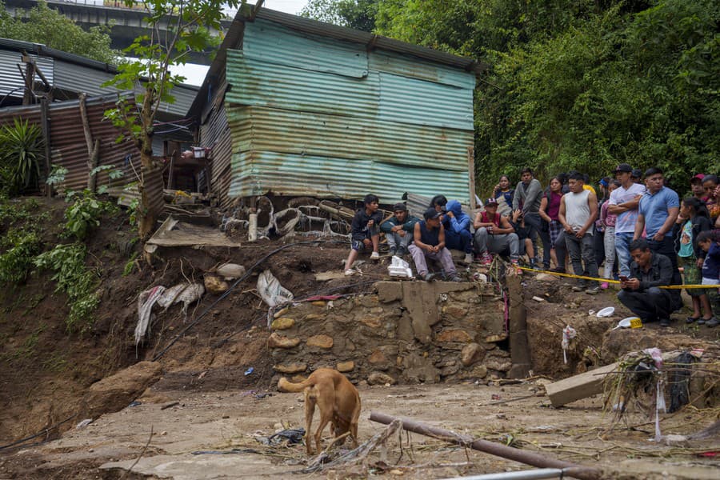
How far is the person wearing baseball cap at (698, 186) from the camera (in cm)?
779.3
